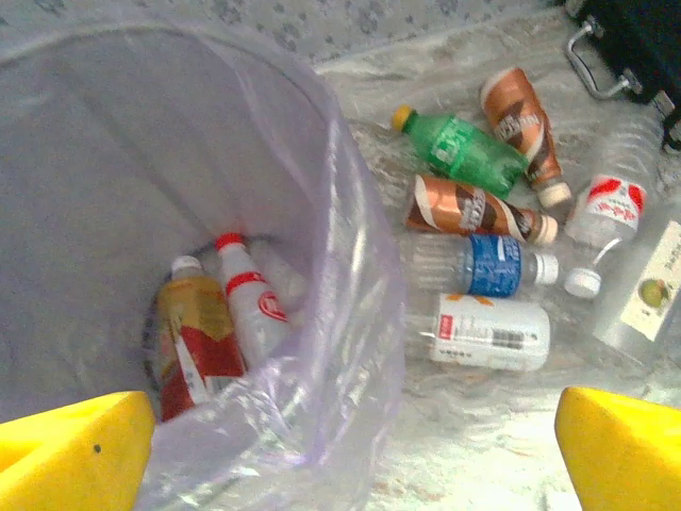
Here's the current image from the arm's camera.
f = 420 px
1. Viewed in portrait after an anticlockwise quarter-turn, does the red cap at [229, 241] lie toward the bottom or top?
bottom
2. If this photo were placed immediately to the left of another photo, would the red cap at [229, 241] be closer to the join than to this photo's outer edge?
no
